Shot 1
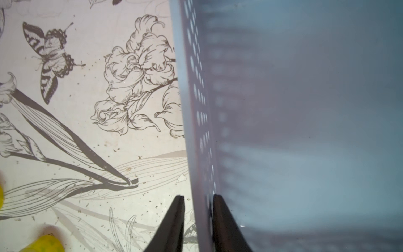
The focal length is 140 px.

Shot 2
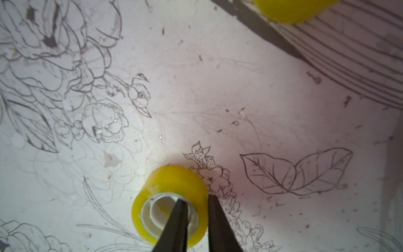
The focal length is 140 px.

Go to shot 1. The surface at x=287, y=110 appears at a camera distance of 5.6 in.
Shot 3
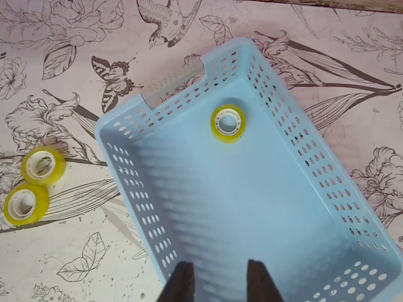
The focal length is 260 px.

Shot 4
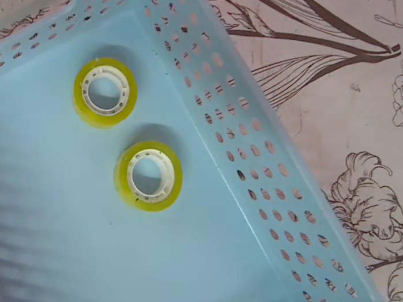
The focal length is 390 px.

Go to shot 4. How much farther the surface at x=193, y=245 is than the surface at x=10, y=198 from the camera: 2.0 in.
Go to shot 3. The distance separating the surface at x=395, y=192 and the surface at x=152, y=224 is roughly 12.4 in.
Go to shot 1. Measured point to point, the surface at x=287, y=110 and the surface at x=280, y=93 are 0.7 in apart.
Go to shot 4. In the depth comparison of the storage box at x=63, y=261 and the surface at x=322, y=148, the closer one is the storage box at x=63, y=261.
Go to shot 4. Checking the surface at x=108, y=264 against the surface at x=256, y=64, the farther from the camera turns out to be the surface at x=256, y=64.
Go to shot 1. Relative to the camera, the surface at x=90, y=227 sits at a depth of 6.6 in.
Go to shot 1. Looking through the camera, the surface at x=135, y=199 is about 6.3 in away.
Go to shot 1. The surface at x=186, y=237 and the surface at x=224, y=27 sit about 8.5 in from each other.
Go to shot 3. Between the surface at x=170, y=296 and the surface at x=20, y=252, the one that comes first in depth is the surface at x=170, y=296.
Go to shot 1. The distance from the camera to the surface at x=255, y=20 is 5.7 in.
